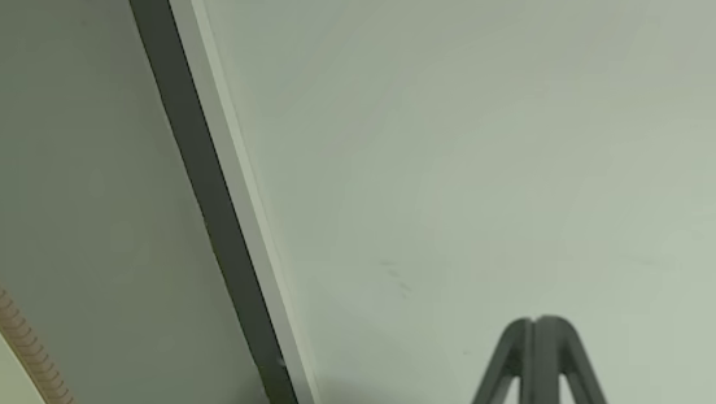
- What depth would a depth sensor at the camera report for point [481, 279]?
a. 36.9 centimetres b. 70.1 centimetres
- b
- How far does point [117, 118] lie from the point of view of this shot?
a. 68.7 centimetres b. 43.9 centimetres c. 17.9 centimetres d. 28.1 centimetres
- a
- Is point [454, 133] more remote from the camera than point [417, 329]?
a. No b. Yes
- a
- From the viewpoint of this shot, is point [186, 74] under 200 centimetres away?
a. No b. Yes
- b
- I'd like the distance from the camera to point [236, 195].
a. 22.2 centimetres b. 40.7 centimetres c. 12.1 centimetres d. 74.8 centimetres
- d
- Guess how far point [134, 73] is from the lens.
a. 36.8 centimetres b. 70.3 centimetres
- b
